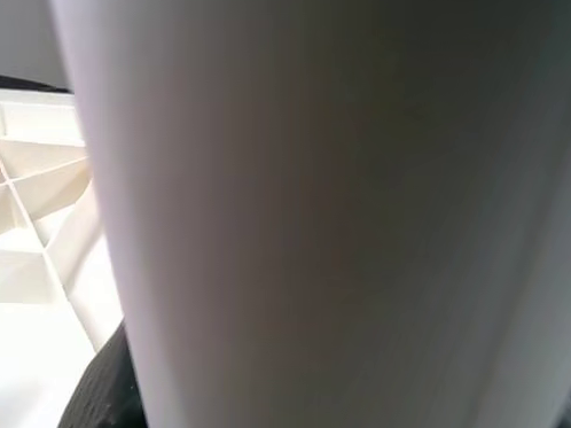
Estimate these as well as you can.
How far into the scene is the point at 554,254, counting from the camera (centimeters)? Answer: 5.1 centimeters
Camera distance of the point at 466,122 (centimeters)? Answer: 4.4 centimeters
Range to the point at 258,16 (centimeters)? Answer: 4.1 centimeters
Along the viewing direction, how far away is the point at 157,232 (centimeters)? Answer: 5.1 centimeters
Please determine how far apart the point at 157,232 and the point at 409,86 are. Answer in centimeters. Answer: 3.0 centimeters
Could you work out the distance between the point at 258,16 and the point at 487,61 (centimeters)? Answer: 2.1 centimeters
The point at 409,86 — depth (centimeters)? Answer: 4.2 centimeters
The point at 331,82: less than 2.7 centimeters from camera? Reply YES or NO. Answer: NO
